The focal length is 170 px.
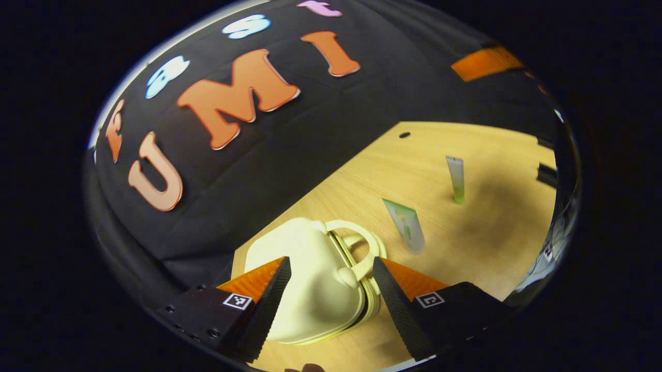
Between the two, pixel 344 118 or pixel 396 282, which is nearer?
pixel 396 282

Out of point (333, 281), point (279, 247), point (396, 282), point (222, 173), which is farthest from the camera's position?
point (222, 173)

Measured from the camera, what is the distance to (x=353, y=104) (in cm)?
55.8

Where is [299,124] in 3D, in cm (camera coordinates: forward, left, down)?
(58.1, 11.7, -28.2)

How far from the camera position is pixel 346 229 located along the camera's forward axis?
1.443 ft

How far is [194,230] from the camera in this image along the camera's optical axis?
54.9 centimetres

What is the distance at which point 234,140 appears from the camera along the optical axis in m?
0.50

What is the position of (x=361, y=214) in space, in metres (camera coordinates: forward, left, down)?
(0.471, -0.090, 0.083)

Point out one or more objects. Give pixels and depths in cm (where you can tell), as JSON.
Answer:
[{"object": "handle", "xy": [362, 248], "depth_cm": 36.2}, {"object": "small cream hard-shell suitcase", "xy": [310, 289]}, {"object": "light wooden table", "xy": [491, 227]}]

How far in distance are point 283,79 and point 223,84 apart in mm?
223

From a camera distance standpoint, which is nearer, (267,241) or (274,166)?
(267,241)

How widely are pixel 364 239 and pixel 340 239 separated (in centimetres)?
8.2

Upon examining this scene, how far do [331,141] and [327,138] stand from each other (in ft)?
0.07

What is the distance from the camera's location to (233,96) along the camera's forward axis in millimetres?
412

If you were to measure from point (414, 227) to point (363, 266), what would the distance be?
105 mm

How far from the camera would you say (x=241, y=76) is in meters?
0.39

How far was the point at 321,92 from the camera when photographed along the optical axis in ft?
1.68

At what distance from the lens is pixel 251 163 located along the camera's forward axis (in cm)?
57.2
